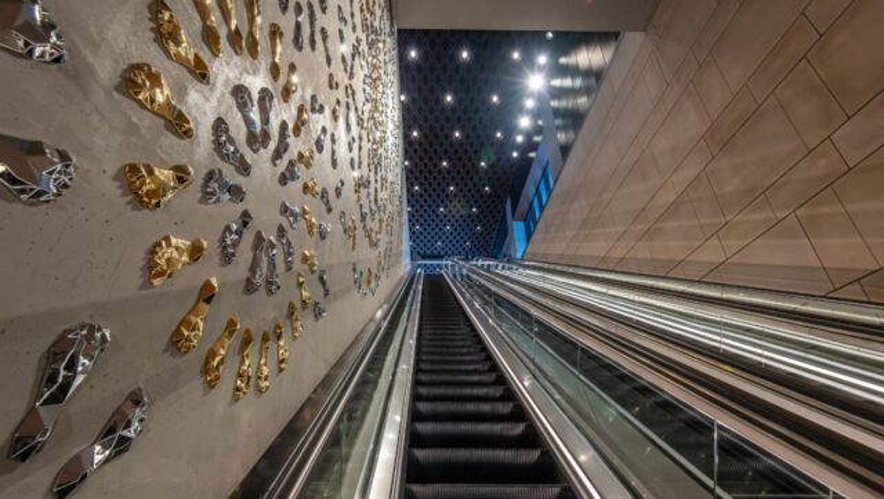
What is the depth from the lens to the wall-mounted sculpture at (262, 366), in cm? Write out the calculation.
Edge pixels: (265, 330), (261, 393)
True span across the view ≈ 24.6 cm
Apparent span = sqrt((265 - 261)^2 + (393 - 330)^2) = 63 px
Focal length ≈ 390 px
Distance = focal length * true span / apparent span = 390 * 24.6 / 63 = 152.3 cm
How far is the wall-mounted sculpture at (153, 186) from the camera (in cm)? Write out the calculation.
Edge pixels: (122, 172), (193, 175)
True span across the view ≈ 17.0 cm
Apparent span = sqrt((193 - 122)^2 + (175 - 172)^2) = 71 px
Distance = focal length * true span / apparent span = 390 * 17.0 / 71 = 93.4 cm
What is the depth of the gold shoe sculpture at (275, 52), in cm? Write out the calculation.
Edge pixels: (276, 23), (276, 81)
True span across the view ≈ 24.8 cm
Apparent span = 81 - 23 = 58 px
Distance = focal length * true span / apparent span = 390 * 24.8 / 58 = 166.8 cm
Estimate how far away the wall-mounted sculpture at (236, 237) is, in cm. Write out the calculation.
Edge pixels: (247, 209), (222, 263)
True span across the view ≈ 19.8 cm
Apparent span = sqrt((247 - 222)^2 + (263 - 209)^2) = 60 px
Distance = focal length * true span / apparent span = 390 * 19.8 / 60 = 128.7 cm
